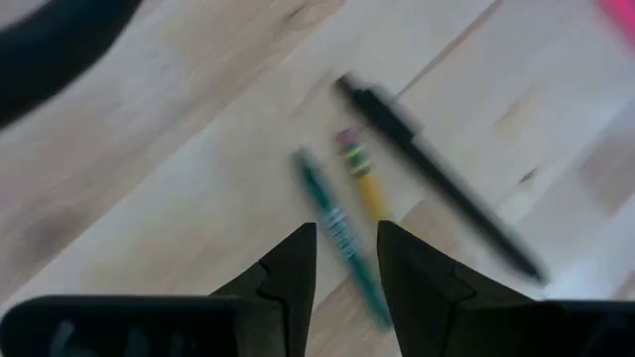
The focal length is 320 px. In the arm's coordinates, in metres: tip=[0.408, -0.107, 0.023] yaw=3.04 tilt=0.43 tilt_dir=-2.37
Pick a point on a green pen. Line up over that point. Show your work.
Green pen: pixel (337, 233)
Where the gripper would land: (327, 226)
Offset right in the picture: about 0.005 m
Offset up in the picture: about -0.003 m
Picture right, in the arm's axes = (cos(yaw), sin(yaw)) = (cos(3.04), sin(3.04)) = (-0.995, 0.101)
Picture up, in the arm's axes = (-sin(yaw), cos(yaw)) = (-0.101, -0.995)
Move = offset right * picture right + offset up * picture up = 0.005 * (-0.995, 0.101) + (-0.003) * (-0.101, -0.995) = (-0.005, 0.003) m
Target = tip + move = (0.408, -0.107) + (-0.005, 0.003) = (0.403, -0.104) m
Length of the move = sqrt((-0.005)^2 + 0.003^2) = 0.006 m
Lined up before the move (within 0.02 m)? 0.006 < 0.02, so yes
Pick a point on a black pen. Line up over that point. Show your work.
Black pen: pixel (448, 182)
Where the gripper would land: (327, 226)
Offset right in the picture: about 0.058 m
Offset up in the picture: about 0.017 m
Picture right, in the arm's axes = (cos(yaw), sin(yaw)) = (cos(3.04), sin(3.04)) = (-0.995, 0.101)
Picture up, in the arm's axes = (-sin(yaw), cos(yaw)) = (-0.101, -0.995)
Move = offset right * picture right + offset up * picture up = 0.058 * (-0.995, 0.101) + 0.017 * (-0.101, -0.995) = (-0.059, -0.011) m
Target = tip + move = (0.408, -0.107) + (-0.059, -0.011) = (0.349, -0.118) m
Length of the move = sqrt((-0.059)^2 + (-0.011)^2) = 0.060 m
Lined up before the move (within 0.02 m)? 0.060 >= 0.02, so no
